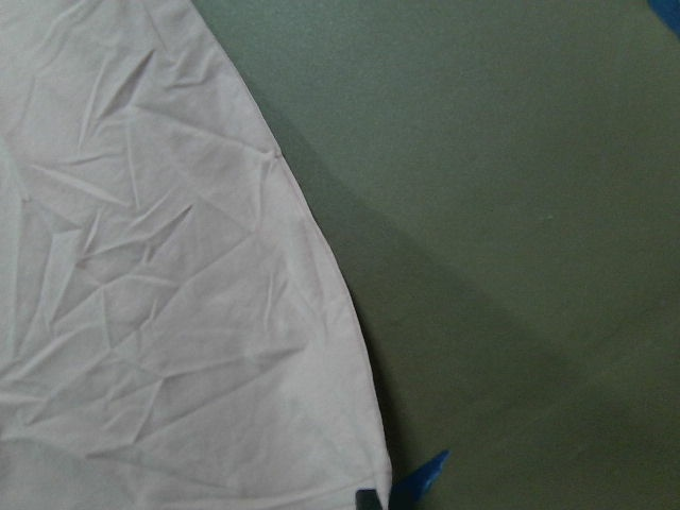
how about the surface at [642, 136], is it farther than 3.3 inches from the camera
yes
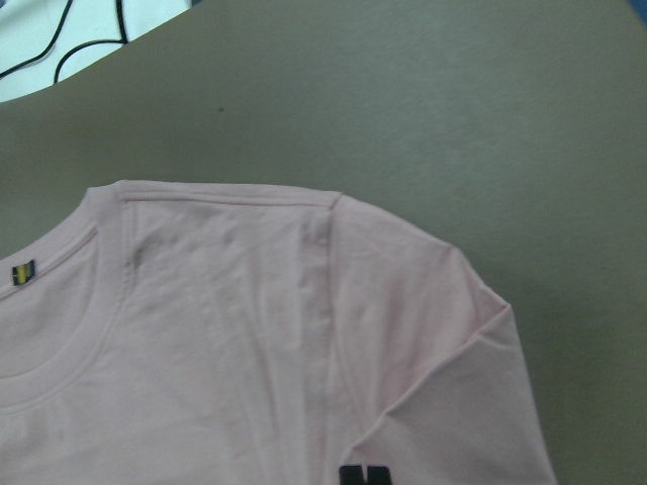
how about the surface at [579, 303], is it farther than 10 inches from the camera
no
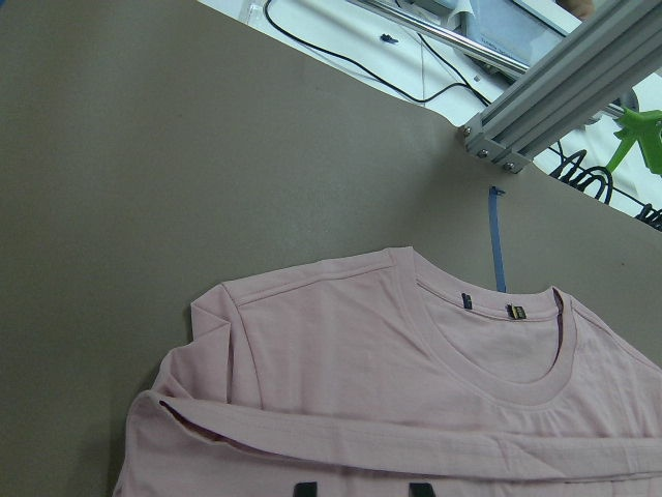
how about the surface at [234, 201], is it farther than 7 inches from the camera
yes
